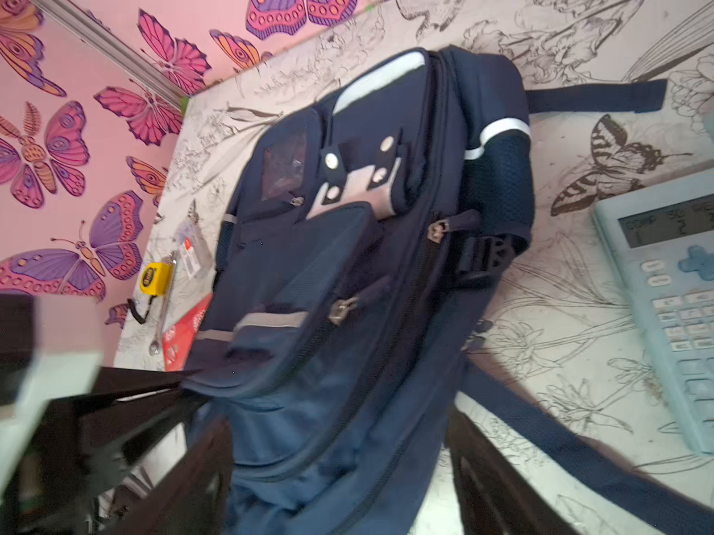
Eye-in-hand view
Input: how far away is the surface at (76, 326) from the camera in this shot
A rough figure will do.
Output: 11cm.
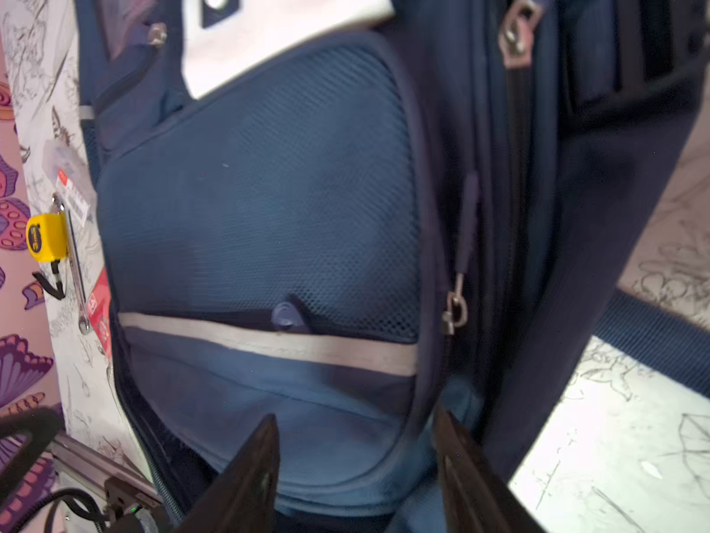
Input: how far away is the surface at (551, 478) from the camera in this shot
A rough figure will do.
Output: 16cm.
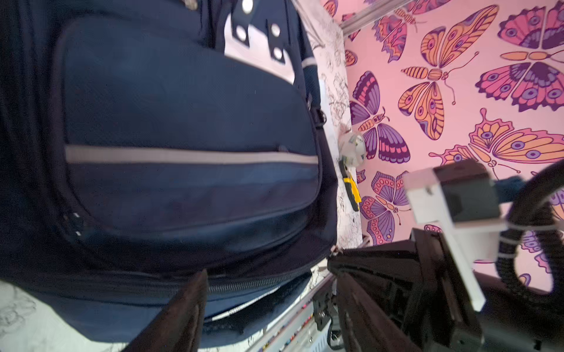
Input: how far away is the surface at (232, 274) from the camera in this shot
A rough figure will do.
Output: 16cm.
